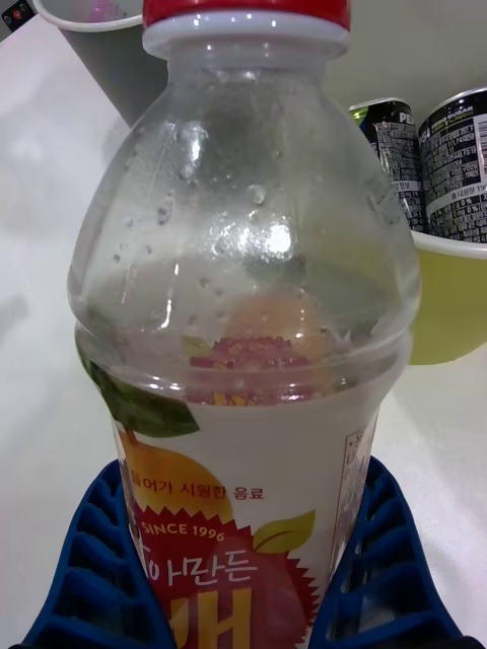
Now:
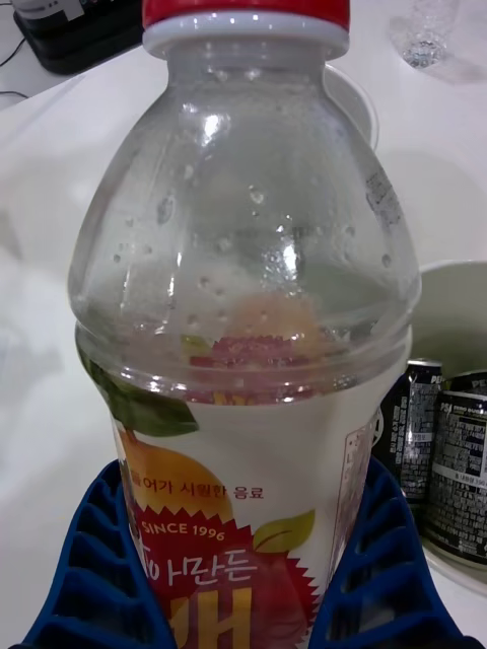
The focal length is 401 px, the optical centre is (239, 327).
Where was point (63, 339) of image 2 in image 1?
[22, 281]
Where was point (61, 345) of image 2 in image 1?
[20, 287]
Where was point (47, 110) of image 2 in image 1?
out of view
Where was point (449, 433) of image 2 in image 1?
[434, 159]
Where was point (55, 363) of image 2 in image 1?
[17, 306]
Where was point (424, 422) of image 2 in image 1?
[403, 167]
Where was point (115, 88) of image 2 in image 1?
[34, 44]
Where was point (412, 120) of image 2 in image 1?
out of view
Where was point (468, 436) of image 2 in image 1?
[455, 145]
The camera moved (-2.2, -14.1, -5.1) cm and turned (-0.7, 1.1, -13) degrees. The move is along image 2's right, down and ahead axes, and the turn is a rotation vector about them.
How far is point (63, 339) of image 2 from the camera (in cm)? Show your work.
In image 1: (22, 281)
Lens distortion: small
Without the rotation = (22, 281) rotated by (0.7, -1.1, 13) degrees = (28, 226)
Shift in y = 226 - 339 = -113 px
Pixels from centre = 226 - 327 = -101 px
Depth = (focal length * move down - pixels from centre * move ahead) / shift = (401 * (-14.1) - (-101) * (-5.1)) / (-113) = (-5654.1 - 515.1) / (-113) = -6169.2 / (-113) = 54.6 cm
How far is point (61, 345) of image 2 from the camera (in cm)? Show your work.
In image 1: (20, 287)
Lens distortion: small
Without the rotation = (20, 287) rotated by (0.7, -1.1, 13) degrees = (25, 232)
Shift in y = 232 - 345 = -113 px
Pixels from centre = 232 - 327 = -95 px
Depth = (focal length * move down - pixels from centre * move ahead) / shift = (401 * (-14.1) - (-95) * (-5.1)) / (-113) = (-5654.1 - 484.5) / (-113) = -6138.6 / (-113) = 54.3 cm
